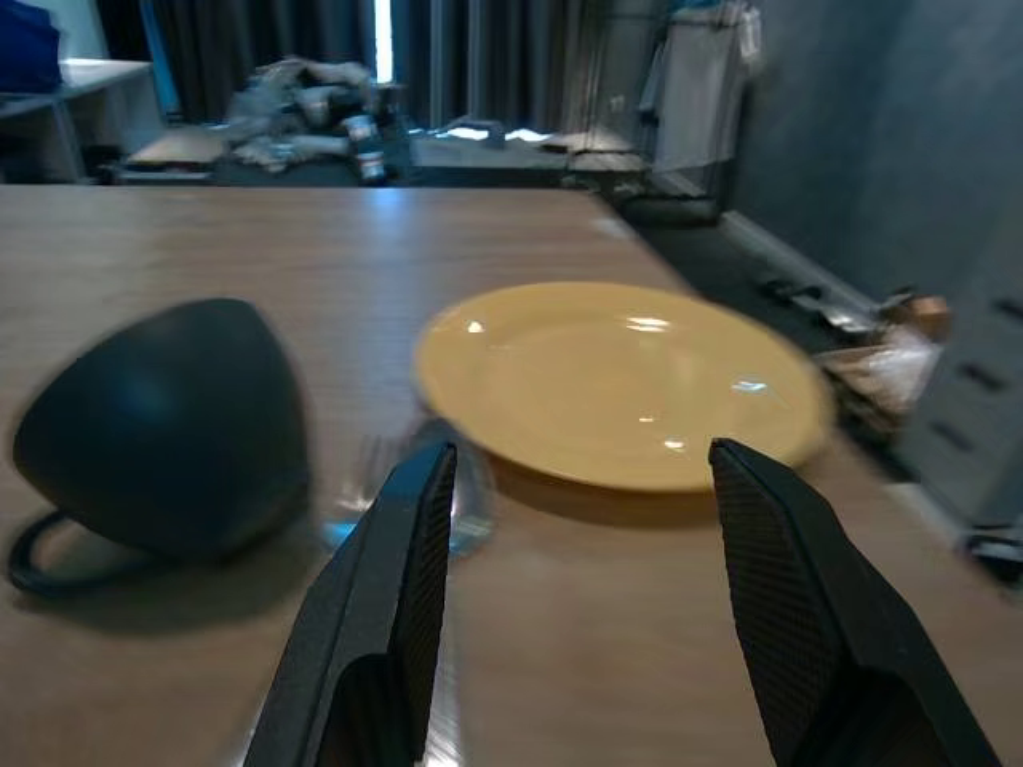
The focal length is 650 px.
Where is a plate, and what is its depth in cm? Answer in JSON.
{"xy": [622, 376], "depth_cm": 34.5}
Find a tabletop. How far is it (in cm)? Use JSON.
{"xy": [47, 553], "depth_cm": 22.9}
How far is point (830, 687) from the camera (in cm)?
6.9
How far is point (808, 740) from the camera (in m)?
0.073
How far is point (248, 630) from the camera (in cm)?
20.6
